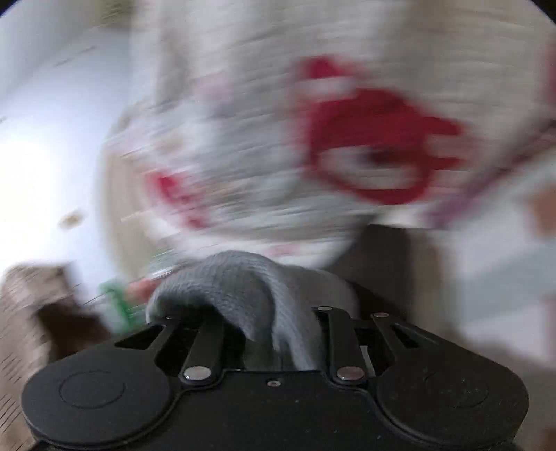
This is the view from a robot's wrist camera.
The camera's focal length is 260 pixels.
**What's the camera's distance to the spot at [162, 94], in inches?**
14.6 in

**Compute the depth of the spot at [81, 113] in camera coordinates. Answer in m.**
1.074 m

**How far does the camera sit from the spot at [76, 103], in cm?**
107.6 cm

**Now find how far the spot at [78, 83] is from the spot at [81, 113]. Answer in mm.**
321 mm

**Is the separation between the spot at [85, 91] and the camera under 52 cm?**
no

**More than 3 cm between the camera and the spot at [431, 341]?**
yes

